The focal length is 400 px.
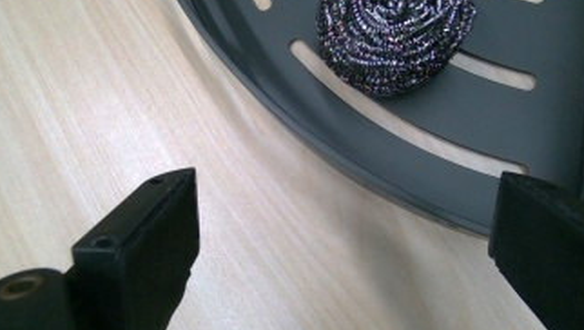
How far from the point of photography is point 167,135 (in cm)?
18.9

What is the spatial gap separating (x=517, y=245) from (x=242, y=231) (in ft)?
0.393

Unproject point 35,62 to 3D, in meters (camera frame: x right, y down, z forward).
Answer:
(-0.131, -0.052, 0.204)

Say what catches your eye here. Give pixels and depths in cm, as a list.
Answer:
- steel scourer [394,17]: 13.7 cm

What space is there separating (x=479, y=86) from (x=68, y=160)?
196 mm

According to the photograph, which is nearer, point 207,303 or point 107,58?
point 207,303

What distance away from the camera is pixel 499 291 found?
0.160m

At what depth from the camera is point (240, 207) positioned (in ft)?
0.590

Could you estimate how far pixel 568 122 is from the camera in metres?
0.162

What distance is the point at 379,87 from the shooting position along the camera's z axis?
0.520 feet

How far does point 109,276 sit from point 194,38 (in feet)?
0.501

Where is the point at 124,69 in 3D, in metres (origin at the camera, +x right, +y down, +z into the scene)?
(-0.083, -0.047, 0.197)

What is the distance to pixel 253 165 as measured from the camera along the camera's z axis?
181mm

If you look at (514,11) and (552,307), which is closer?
(552,307)

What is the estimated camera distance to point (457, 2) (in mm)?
136

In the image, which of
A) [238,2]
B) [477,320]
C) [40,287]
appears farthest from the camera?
[238,2]

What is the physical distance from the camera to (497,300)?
0.522 feet

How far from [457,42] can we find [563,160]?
7.1 centimetres
